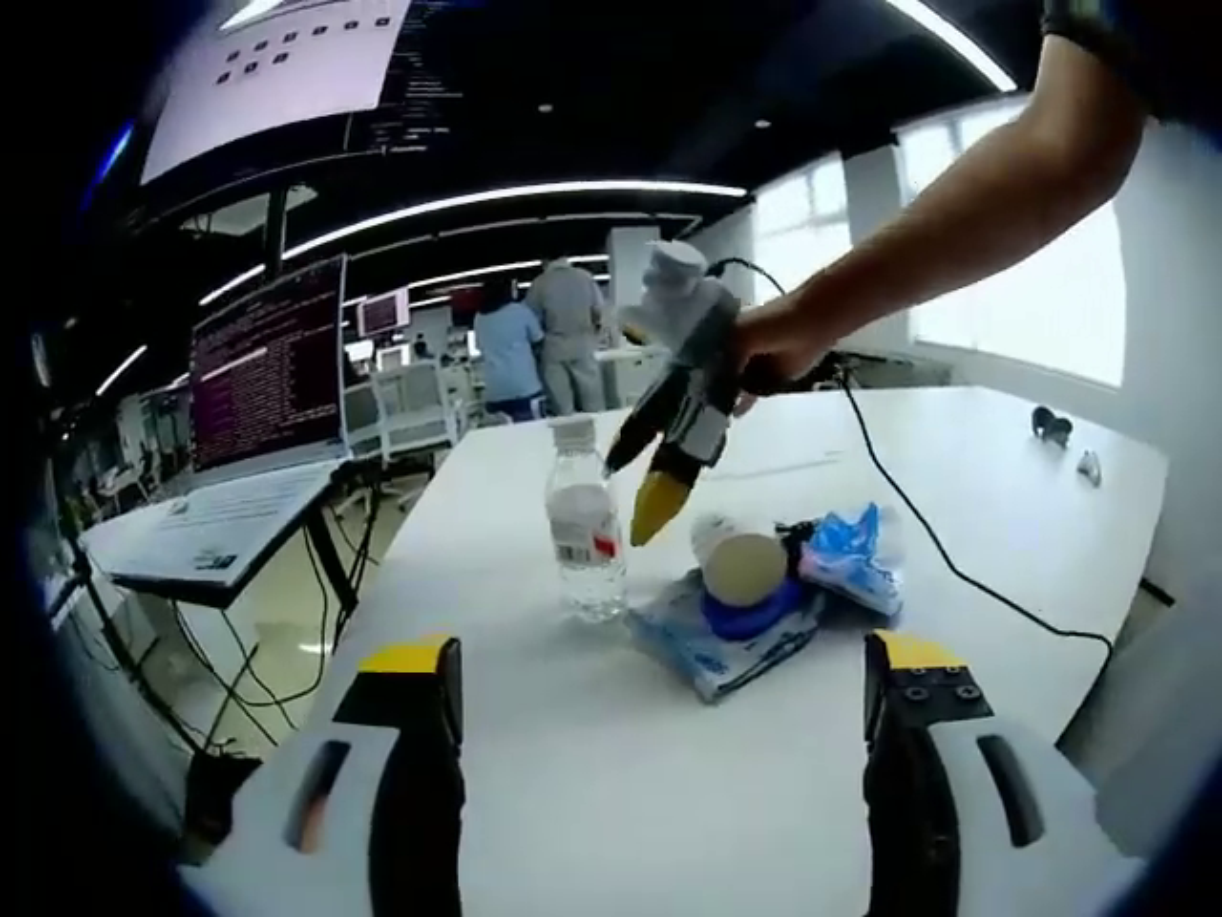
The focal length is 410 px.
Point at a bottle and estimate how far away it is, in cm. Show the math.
Position in the image: (583, 516)
Opposite edges: (551, 525), (615, 513)
Size in the image = √((615 − 551)² + (525 − 513)²) = 65 px
True size ≈ 5.2 cm
Distance from the camera = focal length × true size ÷ size in the image = 410 × 5.2 ÷ 65 = 32.8 cm
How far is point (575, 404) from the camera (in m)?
2.844
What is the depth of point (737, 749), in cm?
21.0
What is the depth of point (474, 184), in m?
3.167
